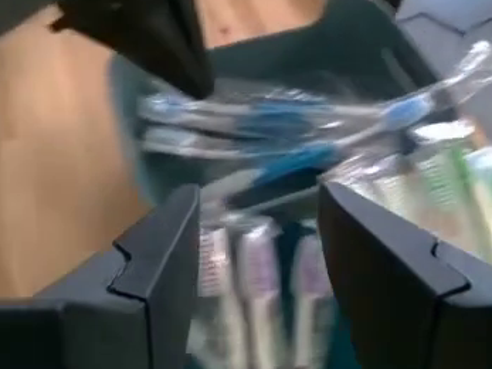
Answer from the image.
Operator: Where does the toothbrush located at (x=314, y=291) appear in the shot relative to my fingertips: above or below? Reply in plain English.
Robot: In the shot, the toothbrush located at (x=314, y=291) is below the fingertips.
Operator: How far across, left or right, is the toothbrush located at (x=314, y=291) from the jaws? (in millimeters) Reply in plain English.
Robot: The arm's lateral step to align the jaws with the toothbrush located at (x=314, y=291) is 36 mm to the right.
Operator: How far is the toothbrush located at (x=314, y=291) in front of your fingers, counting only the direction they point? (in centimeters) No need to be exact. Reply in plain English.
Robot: The along-axis distance from the fingertips to the toothbrush located at (x=314, y=291) works out to 9 cm.
